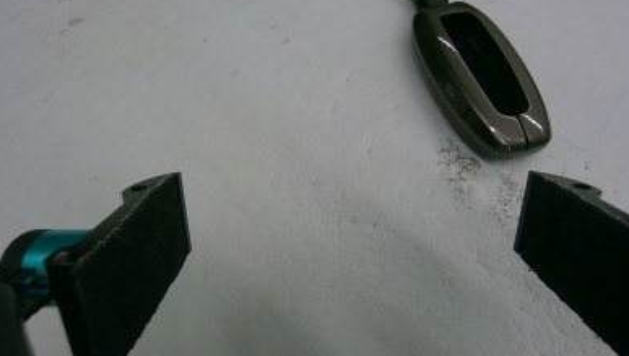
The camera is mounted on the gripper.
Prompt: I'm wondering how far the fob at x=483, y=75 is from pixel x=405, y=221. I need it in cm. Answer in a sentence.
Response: They're about 7.3 cm apart.

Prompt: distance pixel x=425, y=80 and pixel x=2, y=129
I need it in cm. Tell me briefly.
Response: Approximately 20.2 cm.

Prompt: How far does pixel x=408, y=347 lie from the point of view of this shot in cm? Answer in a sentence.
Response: That's 11.3 cm.

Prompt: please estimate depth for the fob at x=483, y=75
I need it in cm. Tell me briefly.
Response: Close to 15.0 cm.

